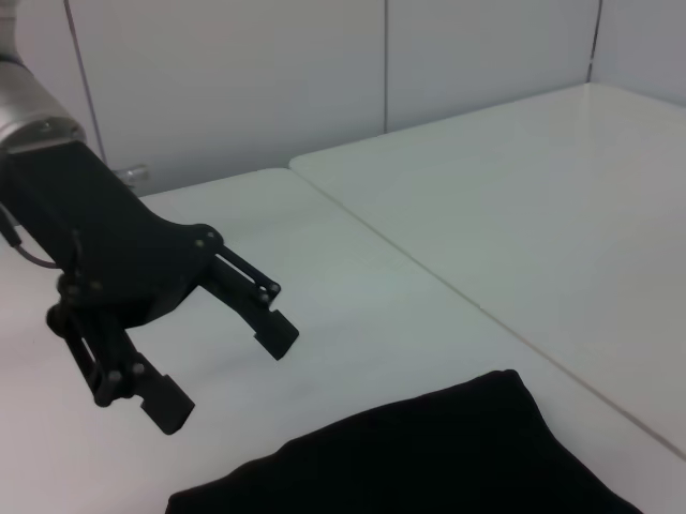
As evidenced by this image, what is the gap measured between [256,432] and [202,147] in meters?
0.523

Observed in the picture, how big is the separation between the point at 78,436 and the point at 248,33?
1.828ft

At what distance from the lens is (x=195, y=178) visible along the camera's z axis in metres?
0.894

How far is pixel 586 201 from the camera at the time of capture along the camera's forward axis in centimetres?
74.1

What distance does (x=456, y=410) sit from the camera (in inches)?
17.79

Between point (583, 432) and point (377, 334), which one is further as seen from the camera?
point (377, 334)

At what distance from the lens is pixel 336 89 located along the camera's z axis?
3.005 ft

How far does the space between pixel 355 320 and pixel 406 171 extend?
1.084 feet

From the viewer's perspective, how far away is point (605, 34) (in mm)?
1054

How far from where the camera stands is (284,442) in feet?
1.445

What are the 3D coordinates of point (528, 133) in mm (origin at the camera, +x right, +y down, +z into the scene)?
(257, -181, 935)

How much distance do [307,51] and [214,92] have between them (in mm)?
135

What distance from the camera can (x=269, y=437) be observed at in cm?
44.5

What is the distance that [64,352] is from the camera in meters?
0.532

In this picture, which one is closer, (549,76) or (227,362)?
(227,362)

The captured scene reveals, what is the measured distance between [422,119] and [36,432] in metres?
0.723

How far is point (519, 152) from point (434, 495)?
58.5 cm

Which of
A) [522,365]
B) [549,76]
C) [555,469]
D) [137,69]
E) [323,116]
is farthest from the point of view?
[549,76]

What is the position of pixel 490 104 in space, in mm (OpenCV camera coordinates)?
(226, -249, 1048)

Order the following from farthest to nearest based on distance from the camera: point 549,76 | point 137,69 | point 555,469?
point 549,76 → point 137,69 → point 555,469

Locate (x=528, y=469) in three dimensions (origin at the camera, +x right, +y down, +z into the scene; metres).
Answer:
(0.111, 0.130, 0.405)

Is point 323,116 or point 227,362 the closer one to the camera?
point 227,362

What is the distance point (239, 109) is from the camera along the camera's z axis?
87.2cm
